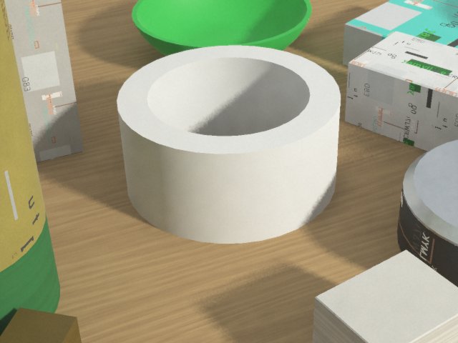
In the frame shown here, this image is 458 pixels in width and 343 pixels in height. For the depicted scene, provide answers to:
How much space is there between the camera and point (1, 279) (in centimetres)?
29.0

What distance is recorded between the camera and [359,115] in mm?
435

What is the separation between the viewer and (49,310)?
0.320m

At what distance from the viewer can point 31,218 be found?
29.5cm

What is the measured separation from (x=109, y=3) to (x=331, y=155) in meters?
0.289

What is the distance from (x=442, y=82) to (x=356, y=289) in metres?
0.156

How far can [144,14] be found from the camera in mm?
518

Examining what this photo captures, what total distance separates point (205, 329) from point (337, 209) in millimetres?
97

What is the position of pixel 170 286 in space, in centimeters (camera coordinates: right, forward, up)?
(-2.4, 33.8, -4.9)

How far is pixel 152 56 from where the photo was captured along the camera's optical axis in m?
0.520

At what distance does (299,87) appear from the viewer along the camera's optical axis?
1.287 feet

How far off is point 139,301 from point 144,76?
0.386 feet

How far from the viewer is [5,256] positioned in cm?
28.7

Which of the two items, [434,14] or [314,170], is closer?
[314,170]

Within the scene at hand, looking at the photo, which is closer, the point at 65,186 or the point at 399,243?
the point at 399,243

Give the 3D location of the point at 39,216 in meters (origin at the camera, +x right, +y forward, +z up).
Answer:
(-0.071, 0.303, -0.017)

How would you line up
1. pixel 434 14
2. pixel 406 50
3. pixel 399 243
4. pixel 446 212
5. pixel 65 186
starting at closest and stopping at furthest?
pixel 446 212, pixel 399 243, pixel 65 186, pixel 406 50, pixel 434 14

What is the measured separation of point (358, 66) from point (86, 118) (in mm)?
154

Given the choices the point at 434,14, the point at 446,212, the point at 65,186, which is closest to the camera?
the point at 446,212

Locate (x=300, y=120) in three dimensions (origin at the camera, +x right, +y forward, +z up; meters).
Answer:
(0.031, 0.354, 0.023)

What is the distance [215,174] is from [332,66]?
7.40 inches

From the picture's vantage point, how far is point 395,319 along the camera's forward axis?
0.274m
